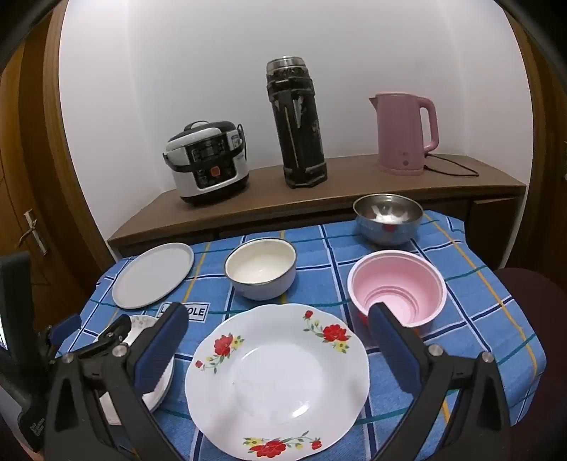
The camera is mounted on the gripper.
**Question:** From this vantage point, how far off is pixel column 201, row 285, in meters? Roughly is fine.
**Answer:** Maybe 0.34 meters.

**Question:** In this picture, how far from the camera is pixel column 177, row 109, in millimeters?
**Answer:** Its depth is about 665 millimeters.

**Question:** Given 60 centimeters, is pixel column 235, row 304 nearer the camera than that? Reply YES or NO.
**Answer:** YES

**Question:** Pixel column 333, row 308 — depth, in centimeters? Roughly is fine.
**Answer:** Maybe 26 centimeters.

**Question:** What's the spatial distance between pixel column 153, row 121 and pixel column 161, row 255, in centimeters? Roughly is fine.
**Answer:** approx 62 centimeters

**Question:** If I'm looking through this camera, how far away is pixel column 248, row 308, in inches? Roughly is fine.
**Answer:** It's 11 inches away.

